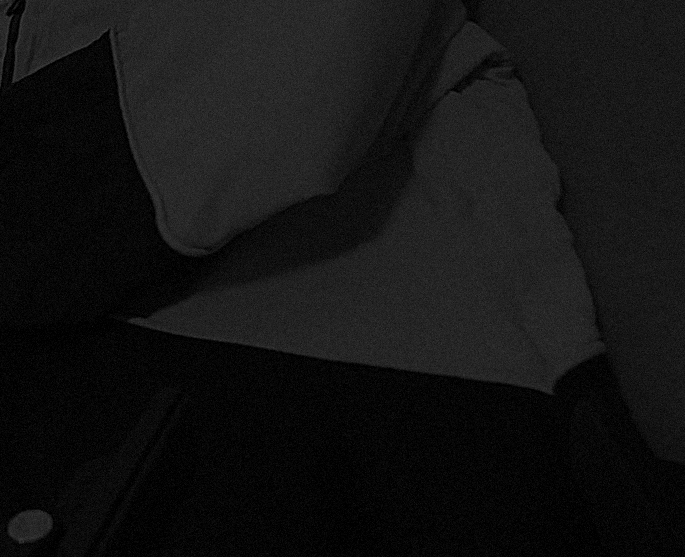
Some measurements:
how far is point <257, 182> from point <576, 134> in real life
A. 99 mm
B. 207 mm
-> A. 99 mm
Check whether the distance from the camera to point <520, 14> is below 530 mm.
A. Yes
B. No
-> A. Yes
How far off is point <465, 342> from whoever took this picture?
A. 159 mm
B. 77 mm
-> A. 159 mm
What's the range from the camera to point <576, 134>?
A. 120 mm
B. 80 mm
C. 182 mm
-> C. 182 mm
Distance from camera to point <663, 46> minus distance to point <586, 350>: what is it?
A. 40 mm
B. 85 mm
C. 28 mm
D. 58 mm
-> A. 40 mm
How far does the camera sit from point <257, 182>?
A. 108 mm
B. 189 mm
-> B. 189 mm
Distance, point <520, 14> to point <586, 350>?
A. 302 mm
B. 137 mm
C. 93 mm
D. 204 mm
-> B. 137 mm
